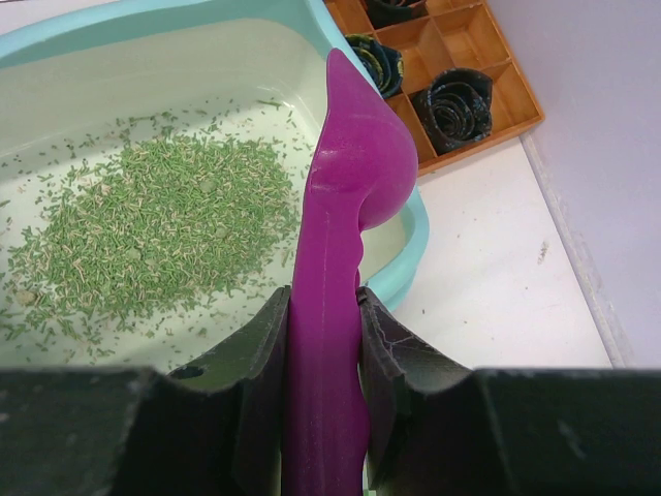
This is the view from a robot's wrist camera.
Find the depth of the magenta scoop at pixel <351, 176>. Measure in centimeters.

About 15.0 centimeters.

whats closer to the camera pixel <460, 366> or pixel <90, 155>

That would be pixel <460, 366>.

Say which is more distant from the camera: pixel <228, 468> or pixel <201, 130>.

pixel <201, 130>

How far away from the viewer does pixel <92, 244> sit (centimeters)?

I'd estimate 39.5 centimeters.

